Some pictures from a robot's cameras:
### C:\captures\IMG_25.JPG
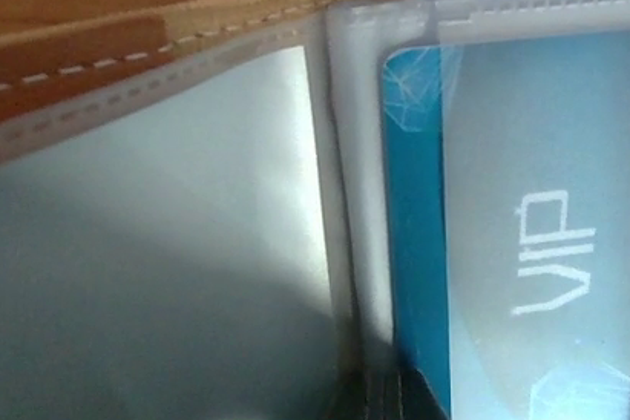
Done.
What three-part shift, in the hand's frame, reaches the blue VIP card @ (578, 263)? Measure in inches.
1.2 inches to the right, 0.9 inches up, 0.2 inches forward
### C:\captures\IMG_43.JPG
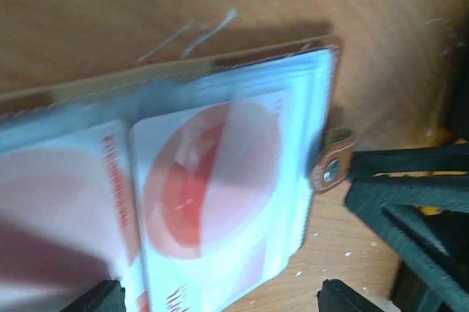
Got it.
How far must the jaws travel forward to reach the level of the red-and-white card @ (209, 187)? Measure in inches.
0.8 inches
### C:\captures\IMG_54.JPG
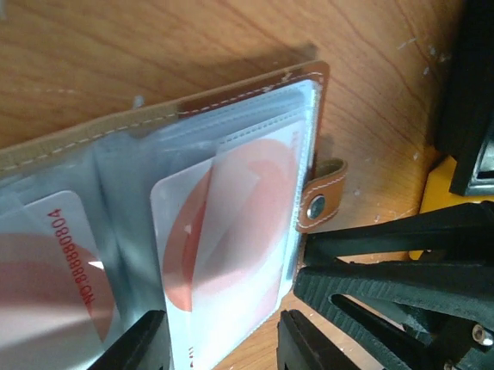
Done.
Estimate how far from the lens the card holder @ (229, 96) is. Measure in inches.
3.4 inches
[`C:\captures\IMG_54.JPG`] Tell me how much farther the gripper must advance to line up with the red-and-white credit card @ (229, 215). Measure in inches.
0.5 inches
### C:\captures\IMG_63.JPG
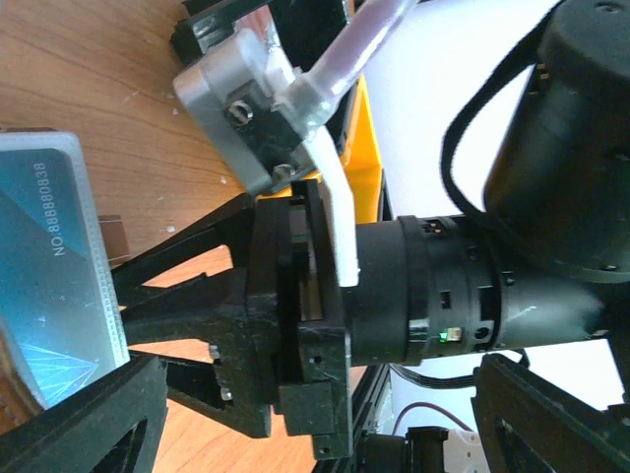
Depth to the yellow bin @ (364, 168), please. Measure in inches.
17.6 inches
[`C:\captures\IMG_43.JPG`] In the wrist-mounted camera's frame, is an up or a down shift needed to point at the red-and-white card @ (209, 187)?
up
